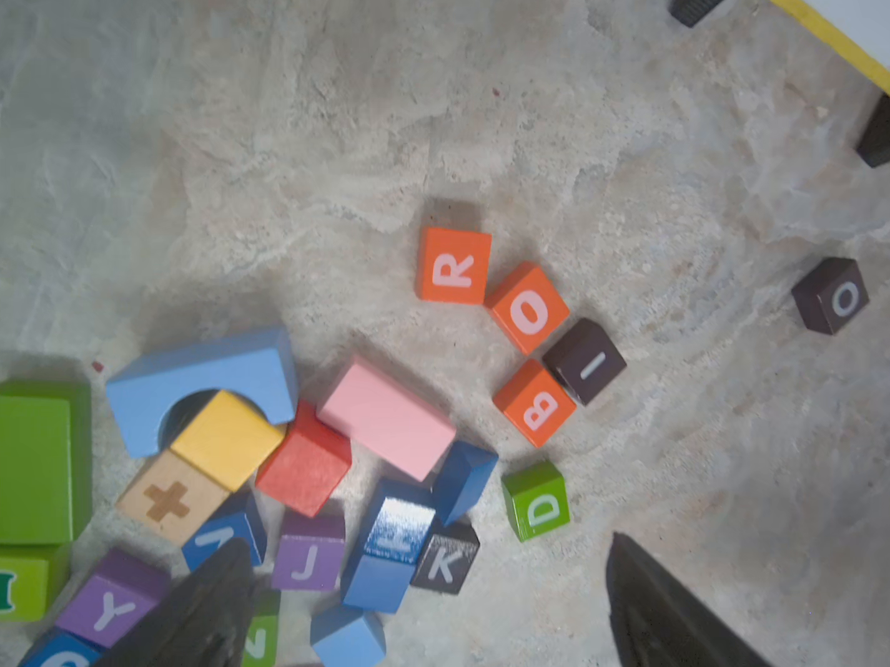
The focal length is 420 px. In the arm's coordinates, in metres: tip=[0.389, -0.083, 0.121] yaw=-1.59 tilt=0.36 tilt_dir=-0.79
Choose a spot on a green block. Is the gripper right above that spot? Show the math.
Green block: at (35, 415)
Spot straight below the gripper: (381, 389)
Gap right in the picture ≈ -0.127 m
Gap up in the picture ≈ 0.003 m
Picture right, in the arm's axes = (cos(yaw), sin(yaw)) = (cos(-1.59), sin(-1.59)) = (-0.019, -1.000)
Picture up, in the arm's axes = (-sin(yaw), cos(yaw)) = (1.000, -0.019)
Move = gap right × picture right + gap up × picture up = -0.127 × (-0.019, -1.000) + 0.003 × (1.000, -0.019) = (0.005, 0.127) m
Goal = tip + move = (0.389, -0.083) + (0.005, 0.127) = (0.394, 0.044) m
Length of the move = √(0.005² + 0.127²) = 0.127 m
Lined up (within 0.02 m)? 0.127 ≥ 0.02, so no
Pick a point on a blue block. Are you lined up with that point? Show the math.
Blue block: at (244, 364)
Spot straight below the gripper: (381, 389)
Gap right in the picture ≈ -0.051 m
Gap up in the picture ≈ 0.020 m
Picture right, in the arm's axes = (cos(yaw), sin(yaw)) = (cos(-1.59), sin(-1.59)) = (-0.019, -1.000)
Picture up, in the arm's axes = (-sin(yaw), cos(yaw)) = (1.000, -0.019)
Move = gap right × picture right + gap up × picture up = -0.051 × (-0.019, -1.000) + 0.020 × (1.000, -0.019) = (0.021, 0.051) m
Goal = tip + move = (0.389, -0.083) + (0.021, 0.051) = (0.410, -0.032) m
Length of the move = √(0.021² + 0.051²) = 0.055 m
Lined up (within 0.02 m)? 0.055 ≥ 0.02, so no
